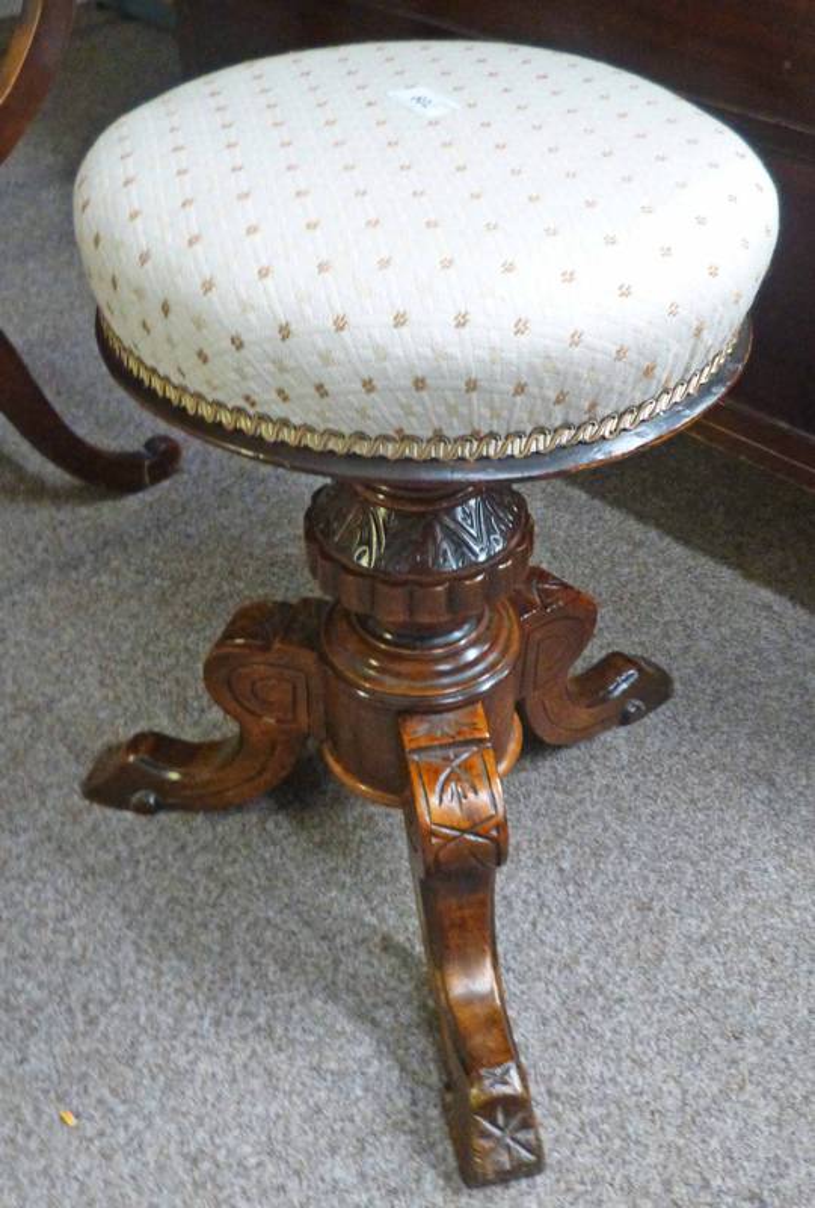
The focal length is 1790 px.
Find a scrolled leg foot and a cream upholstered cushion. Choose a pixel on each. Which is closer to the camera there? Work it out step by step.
Scrolled leg foot: pixel (465, 941), depth ~ 105.1 cm
Cream upholstered cushion: pixel (420, 246), depth ~ 82.4 cm
Comparison: 82.4 < 105.1
Closer to the camera: cream upholstered cushion
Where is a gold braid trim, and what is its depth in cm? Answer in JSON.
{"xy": [412, 444], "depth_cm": 84.2}
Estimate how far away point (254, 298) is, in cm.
82.2
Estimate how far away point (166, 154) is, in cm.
91.2
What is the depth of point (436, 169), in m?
0.88
